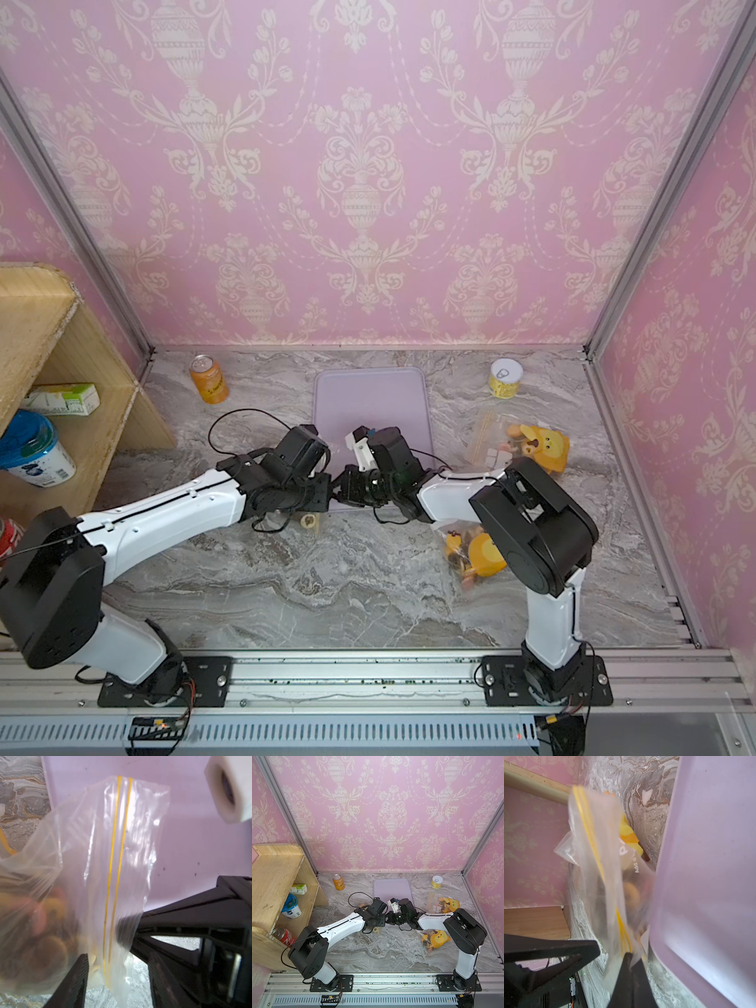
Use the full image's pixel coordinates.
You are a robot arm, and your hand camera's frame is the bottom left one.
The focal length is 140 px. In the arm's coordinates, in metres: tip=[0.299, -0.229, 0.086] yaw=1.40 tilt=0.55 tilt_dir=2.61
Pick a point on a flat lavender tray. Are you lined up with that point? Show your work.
Flat lavender tray: at (192, 832)
Going straight down, the gripper lands at: (112, 944)
Error right in the image ≈ 0.113 m
Error up in the image ≈ 0.113 m
Image right, in the arm's axes = (cos(yaw), sin(yaw)) = (cos(1.40), sin(1.40)) = (0.170, 0.985)
Image up, in the arm's axes = (-sin(yaw), cos(yaw)) = (-0.985, 0.170)
Move = error right · image right + error up · image up = 0.113 · (0.170, 0.985) + 0.113 · (-0.985, 0.170) = (-0.092, 0.131) m
New position = tip + move = (0.299, -0.229) + (-0.092, 0.131) = (0.207, -0.098) m
Distance to move = √((-0.092)² + 0.131²) = 0.160 m
Lined up (within 0.02 m)? 0.160 ≥ 0.02, so no
